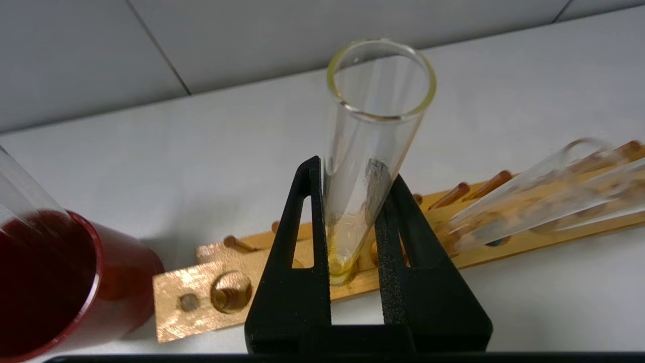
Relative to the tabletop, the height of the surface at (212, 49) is 0.051m.
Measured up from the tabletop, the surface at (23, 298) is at 0.058m.
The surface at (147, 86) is 0.021m above the tabletop.
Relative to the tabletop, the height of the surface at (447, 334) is 0.197m.
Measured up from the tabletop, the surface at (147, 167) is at 0.000m.
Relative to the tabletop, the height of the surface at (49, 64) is 0.068m.
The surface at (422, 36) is 0.017m above the tabletop.
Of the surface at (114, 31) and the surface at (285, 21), the surface at (114, 31) is higher.
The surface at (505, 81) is 0.000m above the tabletop.
